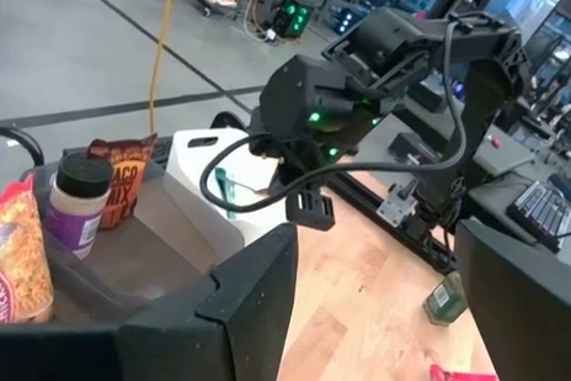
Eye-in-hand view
Prompt: For alignment with the orange taco mix pouch seen at <127, 153>, what lateral step should the arm take (millimetres)? Leave out the unit. Use signs: + is right.
Response: -233

Prompt: For alignment with the purple label seen at <71, 228>, what lateral step should the arm take (millimetres)? Leave out the unit. Use signs: + is right.
Response: -263

Prompt: How much more must the gripper move forward for its fingers to be level with the purple label seen at <71, 228> (millimetres)? Leave out the unit.
Response: 235

Prompt: how much further forward from the gripper tips to the orange taco mix pouch seen at <127, 153>
[millimetres] Leave out the unit.
Response: 302

